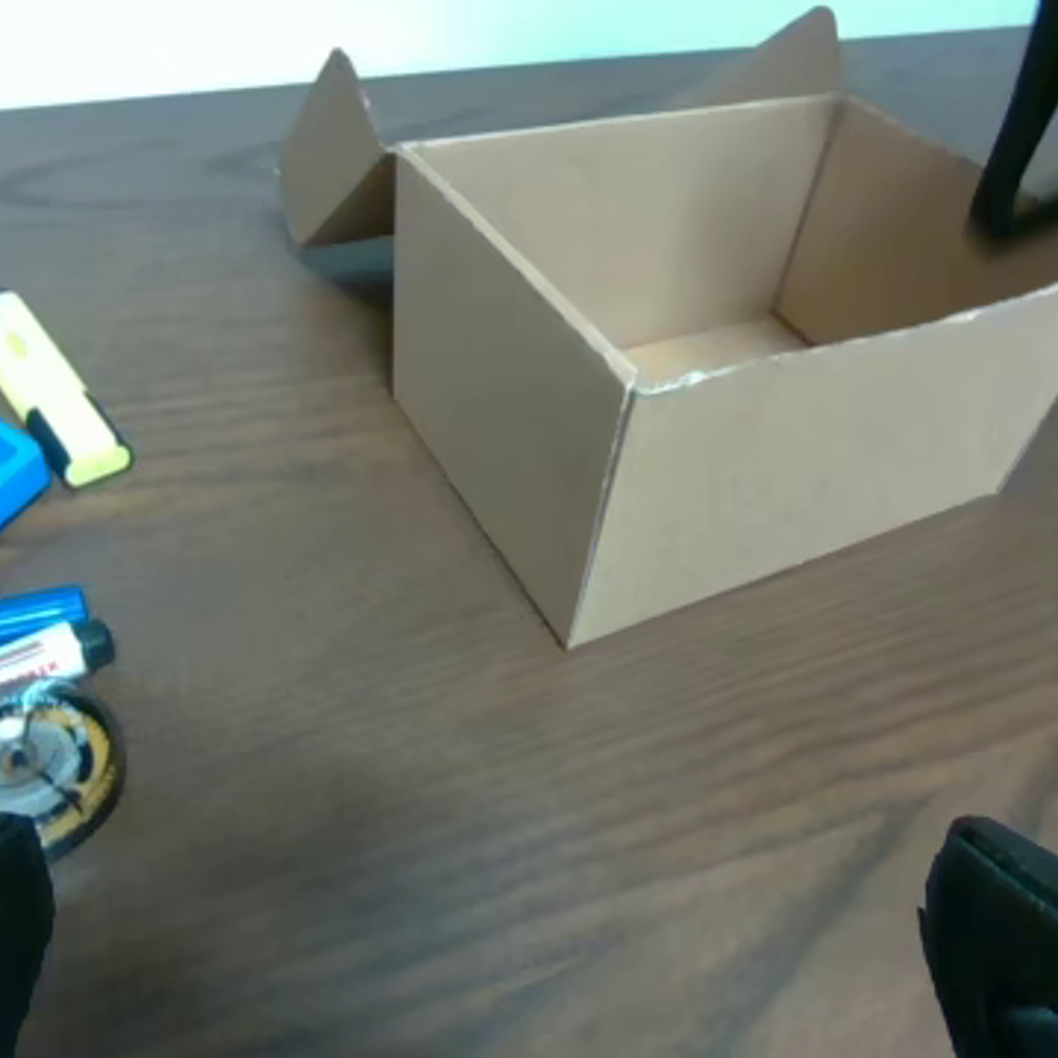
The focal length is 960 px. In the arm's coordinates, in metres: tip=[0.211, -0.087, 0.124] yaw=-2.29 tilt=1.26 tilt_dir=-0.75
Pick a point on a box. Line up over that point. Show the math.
Box: pixel (821, 398)
Where the gripper would land: below the image
Error right in the image ≈ 0.096 m
Error up in the image ≈ 0.161 m
Image right, in the arm's axes = (cos(yaw), sin(yaw)) = (cos(-2.29), sin(-2.29)) = (-0.659, -0.752)
Image up, in the arm's axes = (-sin(yaw), cos(yaw)) = (0.752, -0.659)
Move = error right * image right + error up * image up = 0.096 * (-0.659, -0.752) + 0.161 * (0.752, -0.659) = (0.058, -0.178) m
Goal = tip + move = (0.211, -0.087) + (0.058, -0.178) = (0.269, -0.265) m
Distance to move = sqrt(0.058^2 + (-0.178)^2) = 0.187 m
Already lined up (within 0.02 m)? 0.187 >= 0.02, so no
